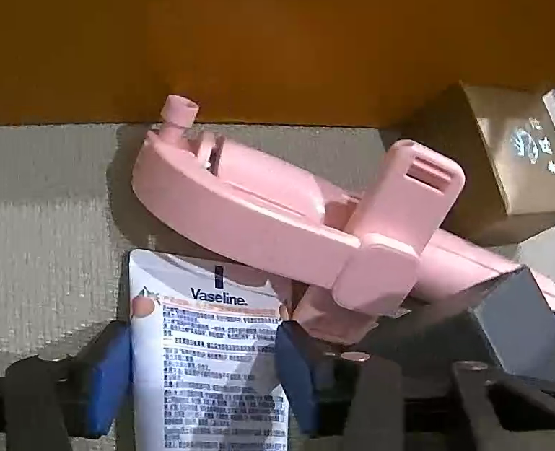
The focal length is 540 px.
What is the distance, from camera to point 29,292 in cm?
13.8

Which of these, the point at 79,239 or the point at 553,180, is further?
the point at 553,180

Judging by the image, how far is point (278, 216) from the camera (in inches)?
5.47

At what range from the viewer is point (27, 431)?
0.07 metres

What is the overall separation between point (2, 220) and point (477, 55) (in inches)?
6.27

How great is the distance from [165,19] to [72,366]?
82 millimetres

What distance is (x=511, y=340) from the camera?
0.13 meters

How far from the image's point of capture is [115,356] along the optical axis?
11.1cm

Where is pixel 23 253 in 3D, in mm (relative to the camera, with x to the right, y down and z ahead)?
(-71, 8, 141)

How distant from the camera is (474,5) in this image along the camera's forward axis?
139mm

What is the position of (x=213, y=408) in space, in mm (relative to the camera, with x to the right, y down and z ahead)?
(-15, 47, 133)

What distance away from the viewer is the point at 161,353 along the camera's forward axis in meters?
0.13

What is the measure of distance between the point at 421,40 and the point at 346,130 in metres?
0.06

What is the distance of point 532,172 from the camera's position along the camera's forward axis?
0.18m

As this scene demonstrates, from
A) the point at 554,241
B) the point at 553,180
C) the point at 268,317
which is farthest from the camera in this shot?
the point at 554,241

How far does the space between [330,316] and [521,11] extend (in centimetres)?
11.1

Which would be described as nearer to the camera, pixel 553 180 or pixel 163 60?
pixel 163 60

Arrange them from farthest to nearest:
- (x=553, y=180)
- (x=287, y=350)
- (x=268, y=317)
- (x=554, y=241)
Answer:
(x=554, y=241) → (x=553, y=180) → (x=268, y=317) → (x=287, y=350)

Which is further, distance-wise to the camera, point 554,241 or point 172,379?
point 554,241

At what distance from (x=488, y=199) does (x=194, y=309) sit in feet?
0.35

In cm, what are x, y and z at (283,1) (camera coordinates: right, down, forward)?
(0.3, -5.5, 12.5)

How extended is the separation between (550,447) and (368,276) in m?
0.09

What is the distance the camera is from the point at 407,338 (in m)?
0.15
